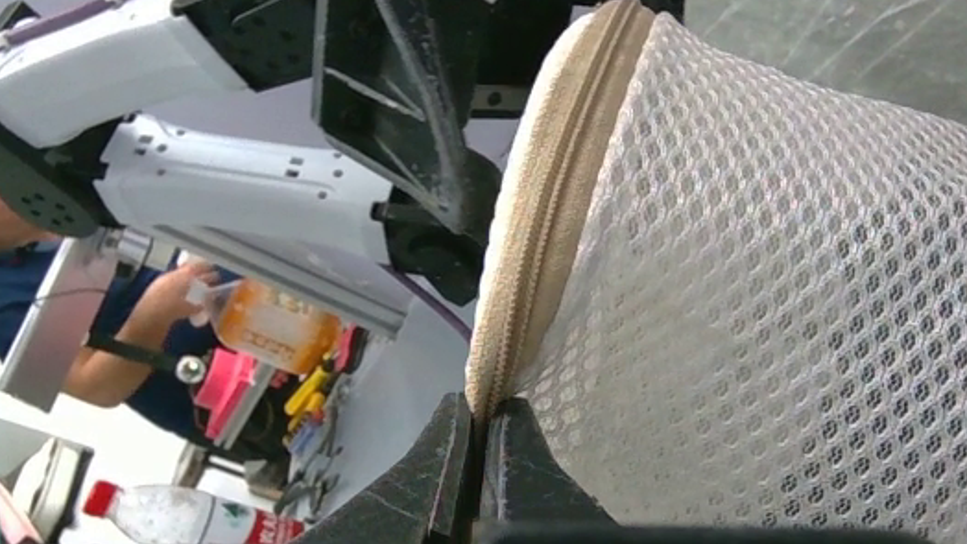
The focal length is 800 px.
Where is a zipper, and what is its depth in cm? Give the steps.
Pixel: (543, 205)
Edge pixels: (504, 192), (586, 219)
Span in the image = sqrt((586 - 504)**2 + (219 - 192)**2) = 86 px
Physical span ~ 1.5 cm
Distance from the camera = focal length * physical span / span in the image = 800 * 1.5 / 86 = 14.0 cm
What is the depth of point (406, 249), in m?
0.515
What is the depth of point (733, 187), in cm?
13.9
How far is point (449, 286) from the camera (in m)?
0.533
